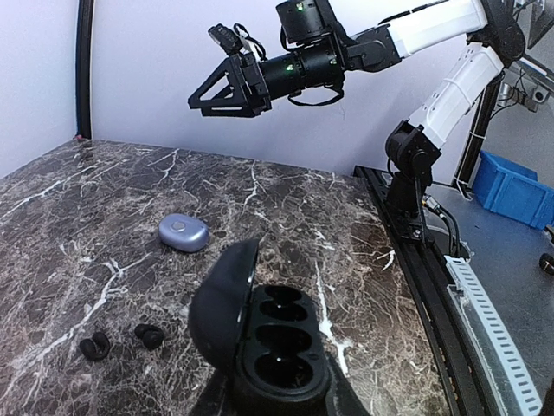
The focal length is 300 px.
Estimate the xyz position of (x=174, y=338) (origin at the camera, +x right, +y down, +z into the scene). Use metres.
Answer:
(-0.082, 0.110, 0.230)

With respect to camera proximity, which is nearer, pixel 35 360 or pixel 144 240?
pixel 35 360

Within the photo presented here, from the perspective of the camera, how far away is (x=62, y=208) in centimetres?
36.3

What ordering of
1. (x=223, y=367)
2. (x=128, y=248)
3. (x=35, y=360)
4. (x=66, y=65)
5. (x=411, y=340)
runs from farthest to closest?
(x=66, y=65)
(x=128, y=248)
(x=411, y=340)
(x=35, y=360)
(x=223, y=367)

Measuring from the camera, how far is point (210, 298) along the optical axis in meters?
0.079

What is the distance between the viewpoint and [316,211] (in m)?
0.463

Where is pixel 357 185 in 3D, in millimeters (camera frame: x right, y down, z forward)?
(178, -49, 582)

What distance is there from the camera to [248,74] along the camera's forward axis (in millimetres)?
332

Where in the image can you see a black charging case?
(284, 347)

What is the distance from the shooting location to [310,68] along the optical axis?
348 mm

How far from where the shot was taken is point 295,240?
38.6 centimetres

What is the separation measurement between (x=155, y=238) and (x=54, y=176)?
286mm

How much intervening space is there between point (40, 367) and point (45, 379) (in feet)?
0.043

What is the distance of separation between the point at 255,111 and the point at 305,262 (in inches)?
8.00

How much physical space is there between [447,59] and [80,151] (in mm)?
849

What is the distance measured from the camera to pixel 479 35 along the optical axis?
0.333 meters

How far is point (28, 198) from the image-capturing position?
36.9 cm

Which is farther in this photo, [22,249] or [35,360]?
[22,249]
